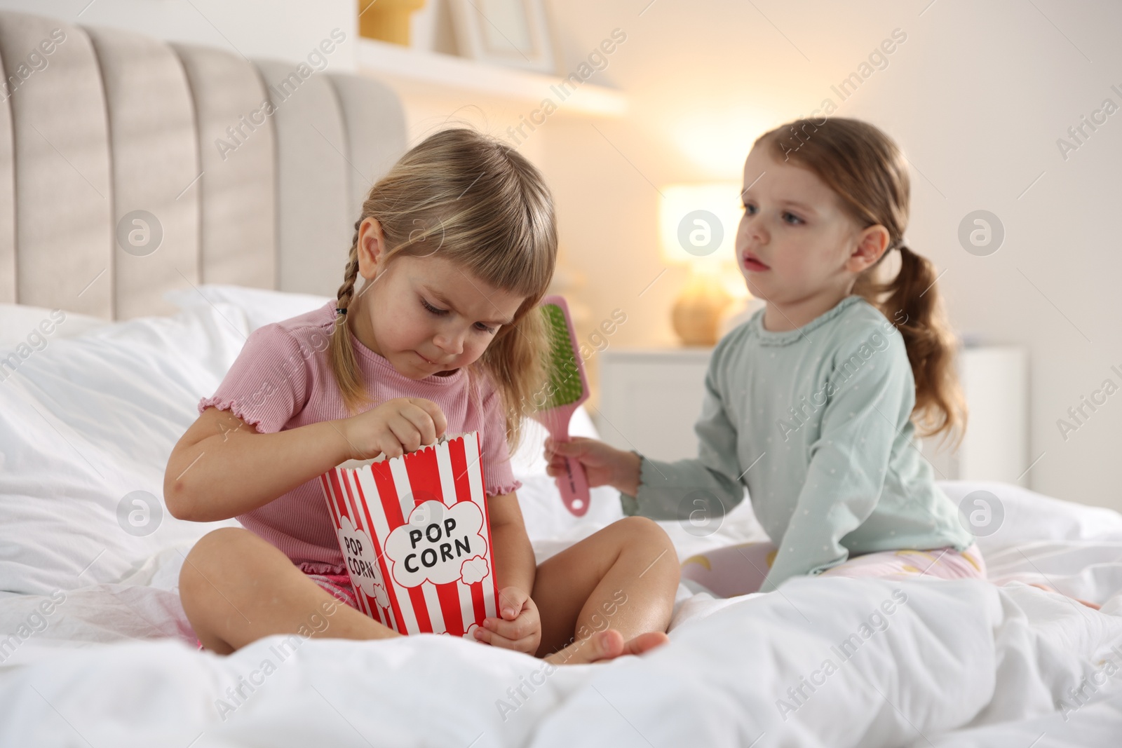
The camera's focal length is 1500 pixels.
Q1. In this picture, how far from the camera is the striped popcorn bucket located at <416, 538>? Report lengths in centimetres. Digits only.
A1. 127.5

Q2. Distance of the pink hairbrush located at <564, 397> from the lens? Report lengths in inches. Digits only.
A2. 65.2

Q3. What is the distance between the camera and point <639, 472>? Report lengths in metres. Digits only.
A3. 1.765

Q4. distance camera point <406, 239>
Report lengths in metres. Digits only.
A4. 1.390

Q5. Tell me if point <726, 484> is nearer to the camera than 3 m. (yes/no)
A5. yes

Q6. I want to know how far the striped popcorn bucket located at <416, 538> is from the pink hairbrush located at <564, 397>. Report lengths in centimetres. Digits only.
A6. 41.8

